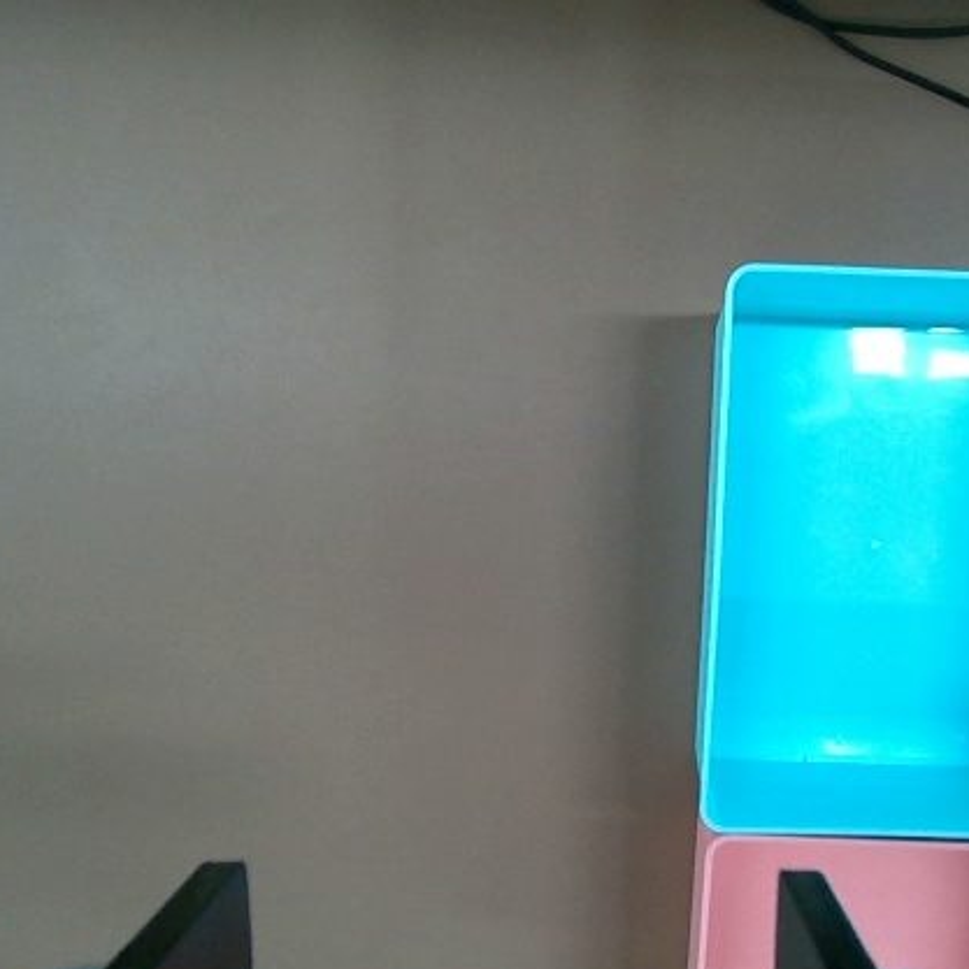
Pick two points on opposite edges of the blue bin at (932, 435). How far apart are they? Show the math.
Real size ≈ 32.4 cm
Edges: (916, 836), (944, 272)
Size in pixels = √((944 - 916)² + (836 - 272)²) = 565 px
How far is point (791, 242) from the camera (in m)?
0.579
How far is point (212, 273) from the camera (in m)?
0.583
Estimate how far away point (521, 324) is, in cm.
58.5
